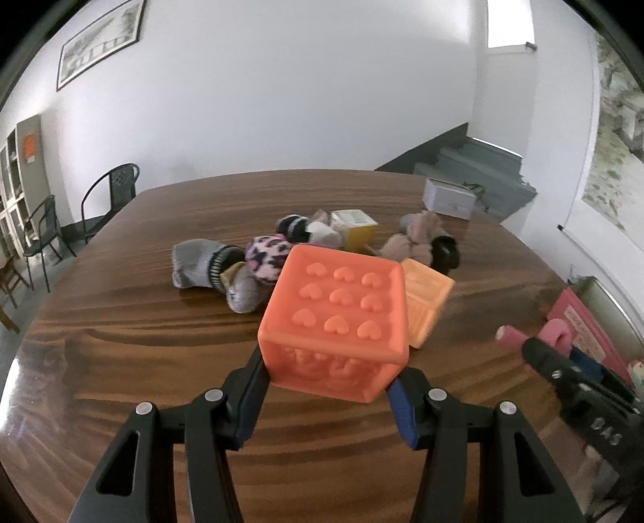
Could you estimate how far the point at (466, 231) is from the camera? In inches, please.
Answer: Somewhere near 17.0 in.
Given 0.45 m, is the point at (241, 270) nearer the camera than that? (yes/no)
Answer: yes
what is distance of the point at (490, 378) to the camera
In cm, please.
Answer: 18.6 cm, roughly.
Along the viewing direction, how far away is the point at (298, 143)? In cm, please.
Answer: About 163.2 cm.
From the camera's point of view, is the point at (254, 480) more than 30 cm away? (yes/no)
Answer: no
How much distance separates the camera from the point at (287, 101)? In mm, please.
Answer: Maybe 1404 mm.
